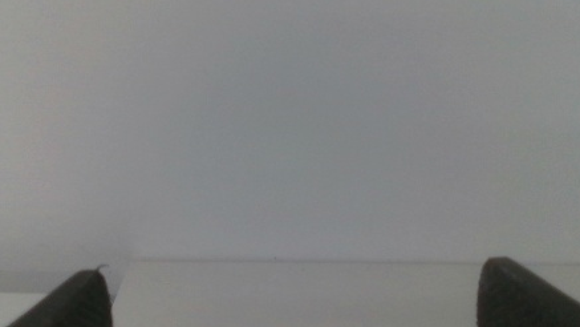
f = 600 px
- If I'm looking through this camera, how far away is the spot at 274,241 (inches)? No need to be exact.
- 27 inches
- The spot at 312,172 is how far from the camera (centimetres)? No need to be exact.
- 65 centimetres
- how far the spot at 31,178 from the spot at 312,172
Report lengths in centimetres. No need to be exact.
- 31 centimetres
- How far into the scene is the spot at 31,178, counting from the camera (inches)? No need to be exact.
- 26 inches
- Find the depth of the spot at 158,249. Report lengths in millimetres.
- 707 millimetres
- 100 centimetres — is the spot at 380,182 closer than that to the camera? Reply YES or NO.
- YES
